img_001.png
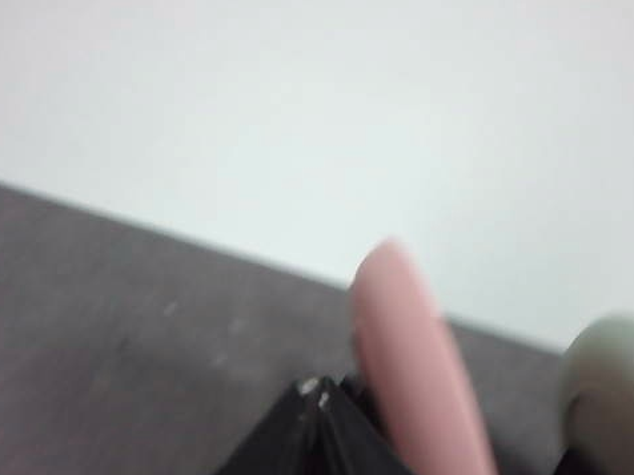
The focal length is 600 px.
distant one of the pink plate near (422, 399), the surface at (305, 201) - The surface at (305, 201).
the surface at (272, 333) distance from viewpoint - 580 mm.
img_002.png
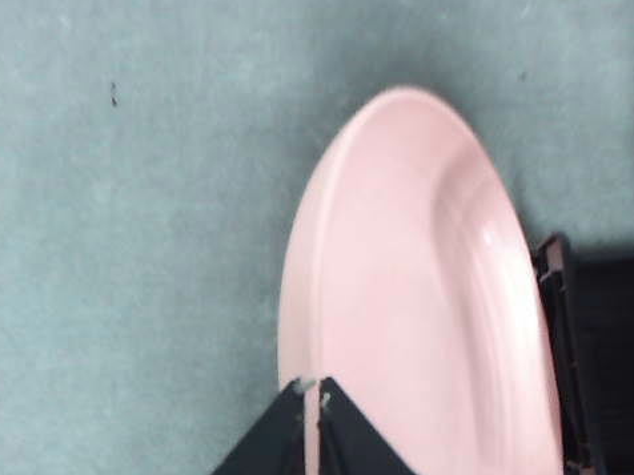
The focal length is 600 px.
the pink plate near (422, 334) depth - 243 mm.
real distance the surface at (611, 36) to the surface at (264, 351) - 264 mm.
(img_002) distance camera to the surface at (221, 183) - 339 mm.
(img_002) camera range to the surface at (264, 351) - 313 mm.
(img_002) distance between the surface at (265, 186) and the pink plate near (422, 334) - 136 mm.
